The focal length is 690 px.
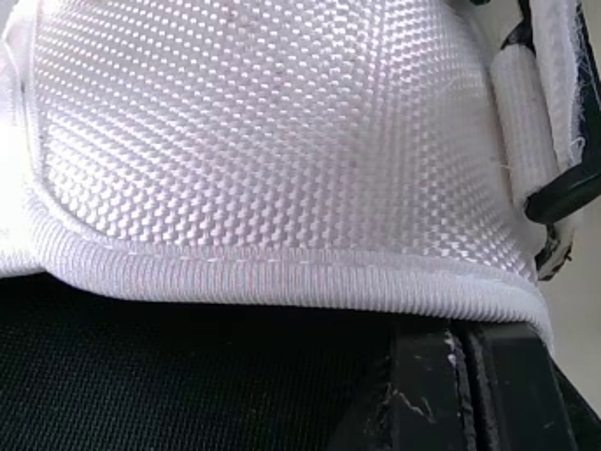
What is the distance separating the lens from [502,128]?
0.096 metres

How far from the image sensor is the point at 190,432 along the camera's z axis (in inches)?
3.65

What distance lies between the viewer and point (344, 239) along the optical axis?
3.09 inches

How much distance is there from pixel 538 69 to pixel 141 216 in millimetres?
56

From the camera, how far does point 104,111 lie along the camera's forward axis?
0.097m

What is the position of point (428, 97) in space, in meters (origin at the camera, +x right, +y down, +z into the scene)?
(0.017, -0.017, 0.091)

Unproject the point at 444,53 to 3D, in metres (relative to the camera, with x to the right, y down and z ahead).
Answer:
(0.020, -0.024, 0.096)

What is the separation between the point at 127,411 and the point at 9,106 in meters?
0.047

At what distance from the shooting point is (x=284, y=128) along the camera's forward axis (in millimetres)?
87

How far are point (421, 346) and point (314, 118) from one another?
0.032 metres

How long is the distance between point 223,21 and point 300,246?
0.037 meters

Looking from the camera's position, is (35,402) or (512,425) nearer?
(512,425)

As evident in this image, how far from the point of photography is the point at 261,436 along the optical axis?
9.0 centimetres

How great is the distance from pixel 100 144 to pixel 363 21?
1.51 inches

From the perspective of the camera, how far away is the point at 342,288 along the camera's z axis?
0.075 metres

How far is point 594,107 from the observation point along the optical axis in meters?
0.086

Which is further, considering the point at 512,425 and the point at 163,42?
the point at 163,42

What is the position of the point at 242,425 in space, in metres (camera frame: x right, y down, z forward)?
(-0.008, 0.027, 0.092)

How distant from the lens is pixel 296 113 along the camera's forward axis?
0.088 metres

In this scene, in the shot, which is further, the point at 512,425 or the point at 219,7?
the point at 219,7

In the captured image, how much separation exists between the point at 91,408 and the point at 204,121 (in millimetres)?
42
